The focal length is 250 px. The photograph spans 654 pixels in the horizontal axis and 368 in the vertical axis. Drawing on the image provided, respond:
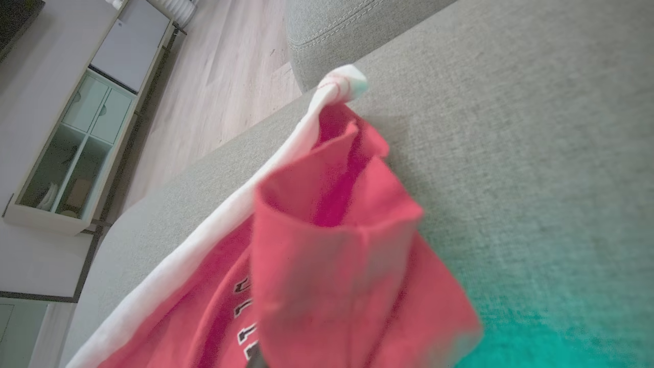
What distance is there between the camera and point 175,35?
2442 millimetres

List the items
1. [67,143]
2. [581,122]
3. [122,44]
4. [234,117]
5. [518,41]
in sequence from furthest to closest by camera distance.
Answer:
[122,44]
[67,143]
[234,117]
[518,41]
[581,122]

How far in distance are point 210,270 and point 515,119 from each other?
14.2cm

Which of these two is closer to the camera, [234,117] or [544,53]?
[544,53]

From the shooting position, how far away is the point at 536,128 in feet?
0.251

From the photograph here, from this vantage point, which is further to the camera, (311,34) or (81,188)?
(81,188)

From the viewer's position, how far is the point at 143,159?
1720mm

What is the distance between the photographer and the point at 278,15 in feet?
3.882

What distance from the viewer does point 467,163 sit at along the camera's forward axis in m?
0.085

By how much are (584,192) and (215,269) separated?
0.473ft

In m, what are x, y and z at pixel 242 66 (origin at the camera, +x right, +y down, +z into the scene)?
(-0.420, -0.680, 1.230)

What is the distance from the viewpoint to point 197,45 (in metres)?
1.896

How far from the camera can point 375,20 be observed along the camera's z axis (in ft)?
0.827

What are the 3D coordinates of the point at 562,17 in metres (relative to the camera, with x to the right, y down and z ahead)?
(0.085, -0.068, 0.085)

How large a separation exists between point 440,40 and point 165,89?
2.494 m

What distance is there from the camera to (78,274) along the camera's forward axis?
5.207 feet

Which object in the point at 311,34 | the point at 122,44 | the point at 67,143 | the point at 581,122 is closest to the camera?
the point at 581,122

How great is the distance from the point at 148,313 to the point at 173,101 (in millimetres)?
2058

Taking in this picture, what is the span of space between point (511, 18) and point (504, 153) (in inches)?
2.60

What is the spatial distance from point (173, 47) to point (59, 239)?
198.2 cm

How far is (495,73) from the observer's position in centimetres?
9.2

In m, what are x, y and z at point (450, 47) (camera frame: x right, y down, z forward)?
(0.056, -0.071, 0.112)

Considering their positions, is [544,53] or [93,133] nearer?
[544,53]
